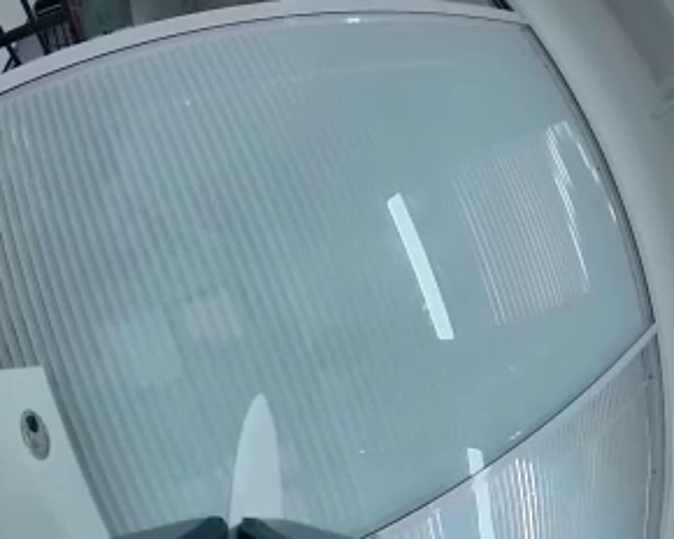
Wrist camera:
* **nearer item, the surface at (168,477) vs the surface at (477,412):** the surface at (168,477)
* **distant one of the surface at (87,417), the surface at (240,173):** the surface at (240,173)
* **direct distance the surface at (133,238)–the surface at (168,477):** 40 centimeters
